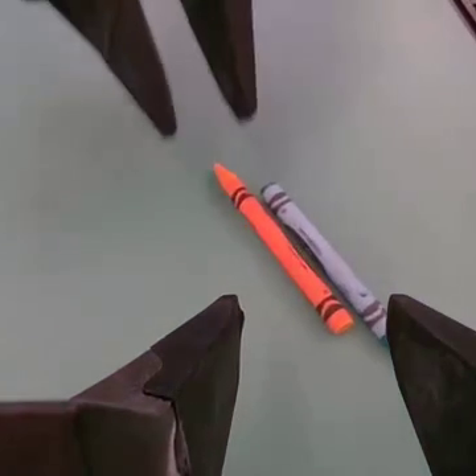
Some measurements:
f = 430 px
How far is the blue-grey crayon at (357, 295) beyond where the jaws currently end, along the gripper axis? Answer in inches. 2.0 in
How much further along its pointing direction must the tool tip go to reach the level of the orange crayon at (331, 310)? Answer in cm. 4.8 cm
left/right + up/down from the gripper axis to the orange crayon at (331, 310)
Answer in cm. 1.1 cm right / 2.4 cm down
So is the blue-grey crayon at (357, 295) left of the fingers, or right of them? right
